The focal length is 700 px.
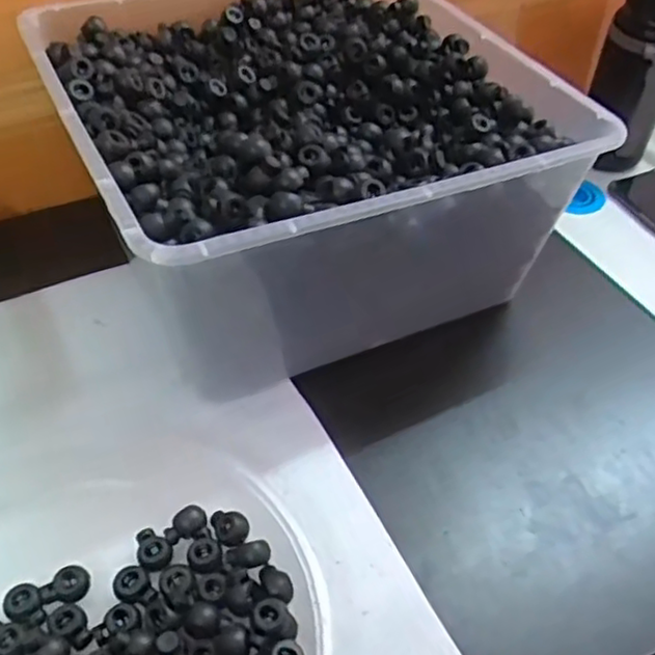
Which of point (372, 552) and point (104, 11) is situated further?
point (104, 11)

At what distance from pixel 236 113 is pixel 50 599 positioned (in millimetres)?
324

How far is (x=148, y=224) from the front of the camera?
36.0 cm

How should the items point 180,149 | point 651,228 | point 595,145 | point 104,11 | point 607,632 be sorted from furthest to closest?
1. point 651,228
2. point 104,11
3. point 180,149
4. point 595,145
5. point 607,632

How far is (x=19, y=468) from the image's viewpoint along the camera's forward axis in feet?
1.35

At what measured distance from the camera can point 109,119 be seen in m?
0.41

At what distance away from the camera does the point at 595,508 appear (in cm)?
40.2

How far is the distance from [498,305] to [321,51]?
0.22 meters

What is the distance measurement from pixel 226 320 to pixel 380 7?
270 mm

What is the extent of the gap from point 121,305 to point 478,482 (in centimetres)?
26.4

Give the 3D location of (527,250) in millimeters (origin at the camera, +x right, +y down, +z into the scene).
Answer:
(135, -52, 471)

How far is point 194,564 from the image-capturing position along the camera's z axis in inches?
13.79

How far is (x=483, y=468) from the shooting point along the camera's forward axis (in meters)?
0.42

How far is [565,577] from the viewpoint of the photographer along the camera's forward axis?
0.37 metres

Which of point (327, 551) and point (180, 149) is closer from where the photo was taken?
point (327, 551)

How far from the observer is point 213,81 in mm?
493

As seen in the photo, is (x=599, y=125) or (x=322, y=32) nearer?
(x=599, y=125)

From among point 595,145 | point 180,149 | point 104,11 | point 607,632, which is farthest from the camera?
point 104,11

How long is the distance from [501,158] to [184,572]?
0.29 meters

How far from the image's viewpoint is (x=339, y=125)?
0.49m

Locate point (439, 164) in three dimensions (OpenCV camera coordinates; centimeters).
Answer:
(6.5, -9.4, 40.5)

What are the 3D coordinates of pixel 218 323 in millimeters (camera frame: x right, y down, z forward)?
(-72, -2, 463)
